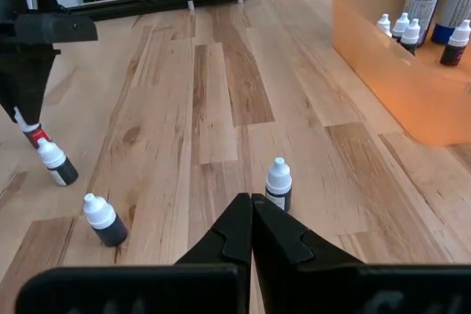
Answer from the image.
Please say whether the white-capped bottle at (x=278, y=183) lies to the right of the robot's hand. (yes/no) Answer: yes
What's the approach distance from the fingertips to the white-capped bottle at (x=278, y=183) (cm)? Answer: Looks like 8.0 centimeters.
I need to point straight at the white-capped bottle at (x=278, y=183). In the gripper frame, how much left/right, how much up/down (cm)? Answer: It's 2.7 centimeters right and 3.0 centimeters down in the gripper's frame.
